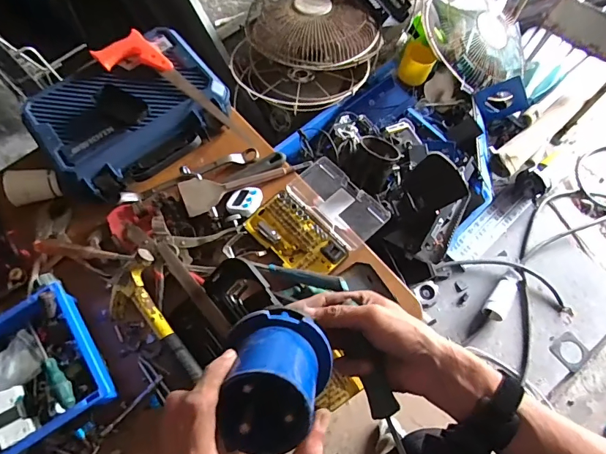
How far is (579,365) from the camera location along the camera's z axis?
1368 mm

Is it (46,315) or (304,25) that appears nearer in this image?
(46,315)

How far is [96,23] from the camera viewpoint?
169.1 centimetres

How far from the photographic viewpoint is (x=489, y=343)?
1444 mm

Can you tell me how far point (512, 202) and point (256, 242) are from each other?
1.26 metres

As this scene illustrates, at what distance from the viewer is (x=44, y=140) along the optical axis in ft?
2.63

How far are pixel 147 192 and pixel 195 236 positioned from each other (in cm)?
14.4

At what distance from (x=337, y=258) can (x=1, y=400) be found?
56.3 centimetres

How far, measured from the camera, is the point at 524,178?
159.0 cm

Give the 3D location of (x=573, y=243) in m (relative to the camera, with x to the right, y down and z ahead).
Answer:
(1.068, 0.067, 1.592)

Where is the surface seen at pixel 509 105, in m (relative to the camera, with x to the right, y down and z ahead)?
(0.717, -0.420, 1.417)

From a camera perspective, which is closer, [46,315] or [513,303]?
[46,315]

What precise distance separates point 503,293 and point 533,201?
41.5 cm

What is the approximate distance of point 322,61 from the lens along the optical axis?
4.359ft

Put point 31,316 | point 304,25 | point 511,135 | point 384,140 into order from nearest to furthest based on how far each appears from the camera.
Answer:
point 31,316 < point 384,140 < point 304,25 < point 511,135

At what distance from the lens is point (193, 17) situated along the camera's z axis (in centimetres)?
143.7

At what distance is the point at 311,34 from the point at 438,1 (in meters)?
0.53

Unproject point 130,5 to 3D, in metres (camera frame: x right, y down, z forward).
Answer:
(-0.637, -0.822, 1.593)

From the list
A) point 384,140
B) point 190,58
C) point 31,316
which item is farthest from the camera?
point 384,140

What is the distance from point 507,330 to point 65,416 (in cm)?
132.4

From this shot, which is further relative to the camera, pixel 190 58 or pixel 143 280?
pixel 190 58

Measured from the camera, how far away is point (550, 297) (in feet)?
4.83

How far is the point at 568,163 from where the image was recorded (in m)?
1.71
